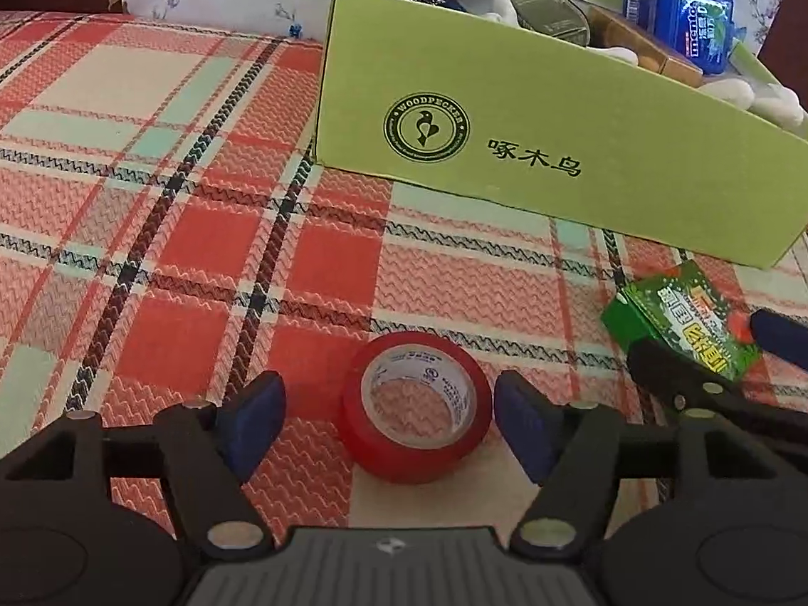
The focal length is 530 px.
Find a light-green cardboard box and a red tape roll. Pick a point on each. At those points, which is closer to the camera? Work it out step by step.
Light-green cardboard box: pixel (442, 99), depth ≈ 20.5 cm
Red tape roll: pixel (415, 394), depth ≈ 16.0 cm
Comparison: 16.0 < 20.5
Closer: red tape roll
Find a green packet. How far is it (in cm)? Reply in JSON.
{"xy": [675, 308], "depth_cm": 19.6}
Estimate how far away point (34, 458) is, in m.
0.073
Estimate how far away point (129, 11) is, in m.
0.328
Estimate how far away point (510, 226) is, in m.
0.236
